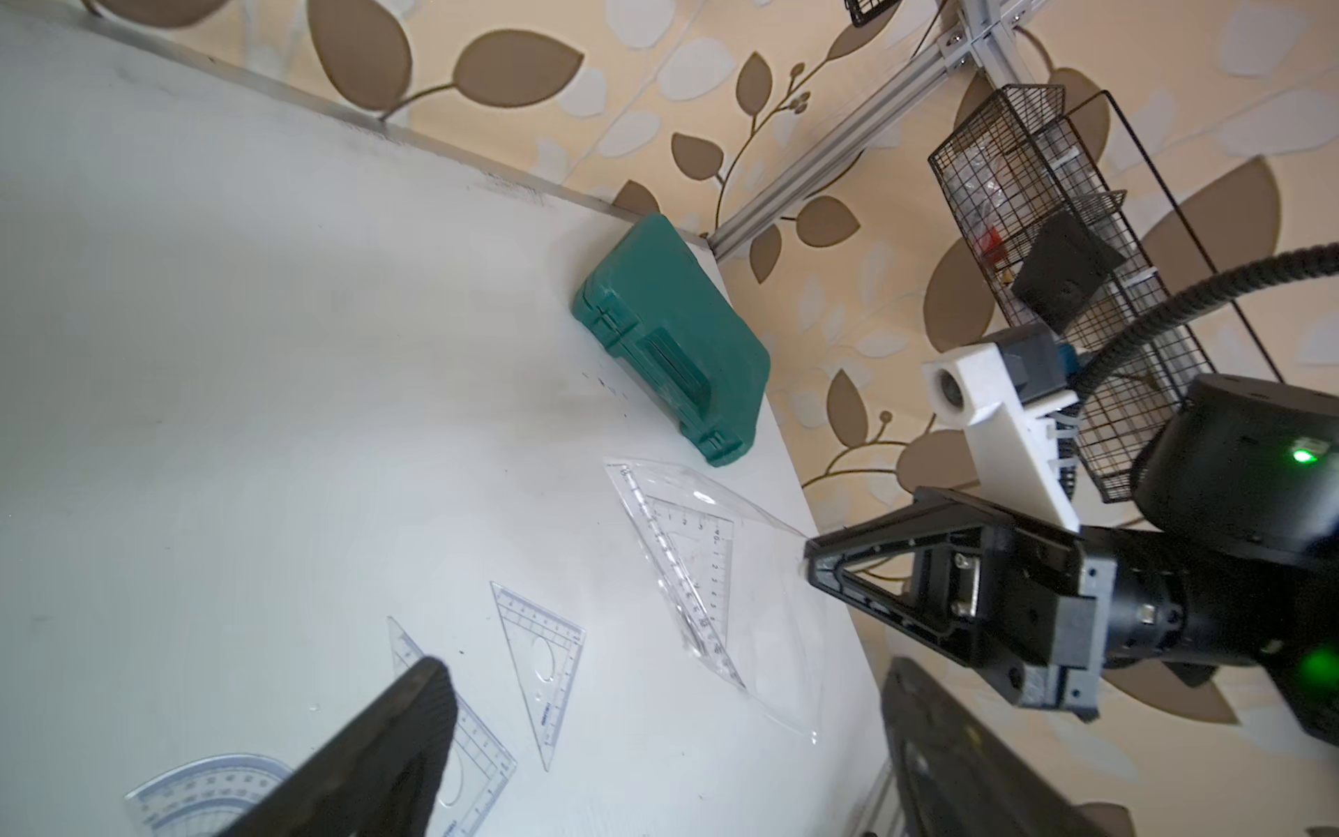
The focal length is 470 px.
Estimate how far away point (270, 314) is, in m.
0.284
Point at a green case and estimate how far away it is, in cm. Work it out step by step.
Location: (648, 303)
Edge pixels: (609, 254), (757, 417)
Size in pixels = sqrt((757 - 609)**2 + (417 - 254)**2) = 220 px
True size ~ 23.5 cm
Depth = focal length * true size / size in pixels = 470 * 23.5 / 220 = 50.2 cm
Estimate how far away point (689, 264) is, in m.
0.564
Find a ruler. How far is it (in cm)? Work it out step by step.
Location: (546, 640)
Edge pixels: (517, 677), (579, 660)
Size in pixels = sqrt((579 - 517)**2 + (677 - 660)**2) = 64 px
True size ~ 4.5 cm
Depth = focal length * true size / size in pixels = 470 * 4.5 / 64 = 33.0 cm
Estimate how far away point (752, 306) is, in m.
0.795
